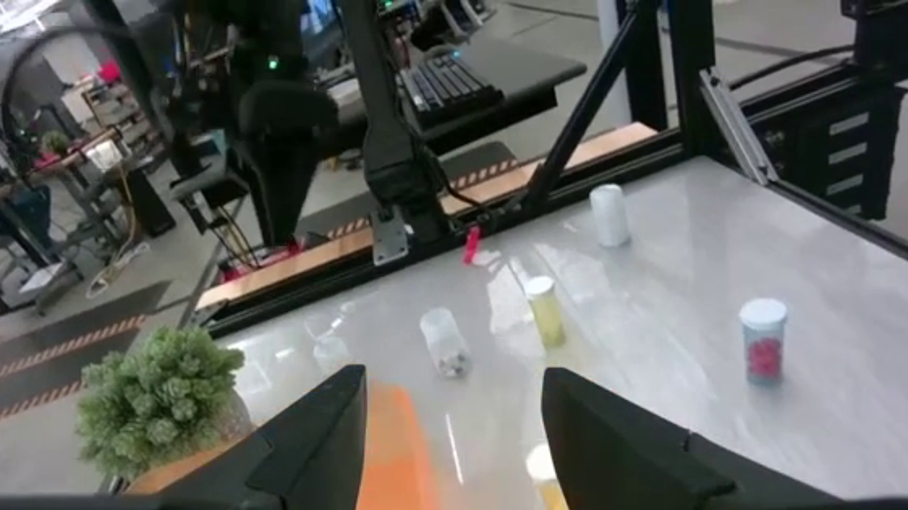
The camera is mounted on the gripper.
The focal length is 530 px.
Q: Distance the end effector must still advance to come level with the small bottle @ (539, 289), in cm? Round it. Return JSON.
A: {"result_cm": 33}
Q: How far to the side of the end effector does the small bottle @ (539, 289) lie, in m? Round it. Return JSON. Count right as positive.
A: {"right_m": 0.10}
